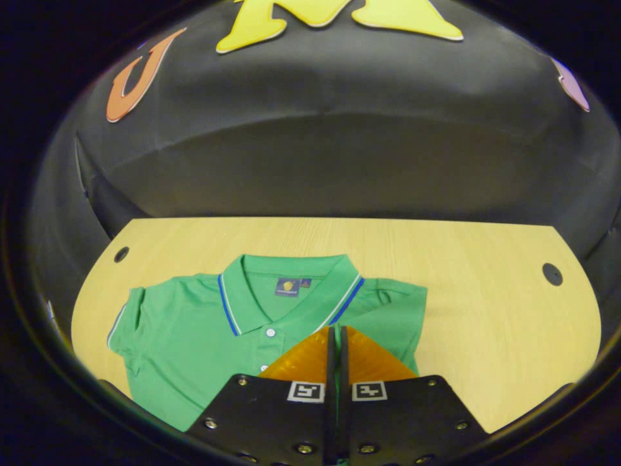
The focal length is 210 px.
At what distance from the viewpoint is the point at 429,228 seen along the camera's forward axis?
28.7 cm

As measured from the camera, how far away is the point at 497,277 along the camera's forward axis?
7.17 inches

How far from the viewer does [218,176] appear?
32.9cm

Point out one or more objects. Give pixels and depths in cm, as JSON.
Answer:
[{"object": "wooden table", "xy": [471, 310], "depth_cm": 16.0}]

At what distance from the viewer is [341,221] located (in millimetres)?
337

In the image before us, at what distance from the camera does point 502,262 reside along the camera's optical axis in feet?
0.653

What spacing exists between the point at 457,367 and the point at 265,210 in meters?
0.383

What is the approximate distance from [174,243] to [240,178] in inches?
7.21

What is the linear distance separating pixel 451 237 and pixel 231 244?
1.117 ft

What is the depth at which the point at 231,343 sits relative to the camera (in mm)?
181

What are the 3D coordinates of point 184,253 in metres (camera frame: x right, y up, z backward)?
(-0.212, -0.036, -0.300)

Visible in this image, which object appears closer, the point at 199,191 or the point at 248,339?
the point at 248,339

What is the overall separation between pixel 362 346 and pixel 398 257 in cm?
17.0

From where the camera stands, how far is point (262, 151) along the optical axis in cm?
28.5

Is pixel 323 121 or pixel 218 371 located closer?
pixel 218 371

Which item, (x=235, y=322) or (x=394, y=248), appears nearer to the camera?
(x=235, y=322)

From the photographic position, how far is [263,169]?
12.17 inches

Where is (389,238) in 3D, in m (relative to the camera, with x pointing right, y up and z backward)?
(0.113, -0.009, -0.281)
